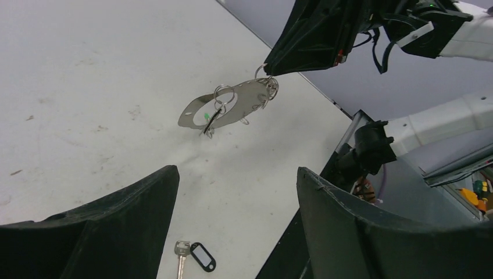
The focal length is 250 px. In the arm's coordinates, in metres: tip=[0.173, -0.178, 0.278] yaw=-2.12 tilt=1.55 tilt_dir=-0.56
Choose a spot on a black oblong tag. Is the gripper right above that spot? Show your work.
Black oblong tag: at (199, 252)
Spot straight below the gripper: (155, 264)
Offset right in the picture ≈ 0.059 m
Offset up in the picture ≈ 0.022 m
Picture right, in the arm's axes = (cos(yaw), sin(yaw)) = (cos(-2.12), sin(-2.12)) = (-0.522, -0.853)
Picture up, in the arm's axes = (-sin(yaw), cos(yaw)) = (0.853, -0.522)
Move = offset right × picture right + offset up × picture up = 0.059 × (-0.522, -0.853) + 0.022 × (0.853, -0.522) = (-0.012, -0.062) m
Goal = tip + move = (0.173, -0.178) + (-0.012, -0.062) = (0.161, -0.240) m
Distance to move = √((-0.012)² + (-0.062)²) = 0.063 m
Lined up (within 0.02 m)? 0.063 ≥ 0.02, so no
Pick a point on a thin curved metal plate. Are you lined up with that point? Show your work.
Thin curved metal plate: at (250, 90)
Spot straight below the gripper: (155, 264)
Offset right in the picture ≈ 0.036 m
Offset up in the picture ≈ 0.144 m
Picture right, in the arm's axes = (cos(yaw), sin(yaw)) = (cos(-2.12), sin(-2.12)) = (-0.522, -0.853)
Picture up, in the arm's axes = (-sin(yaw), cos(yaw)) = (0.853, -0.522)
Move = offset right × picture right + offset up × picture up = 0.036 × (-0.522, -0.853) + 0.144 × (0.853, -0.522) = (0.104, -0.106) m
Goal = tip + move = (0.173, -0.178) + (0.104, -0.106) = (0.277, -0.284) m
Distance to move = √(0.104² + (-0.106)²) = 0.148 m
Lined up (within 0.02 m)? 0.148 ≥ 0.02, so no
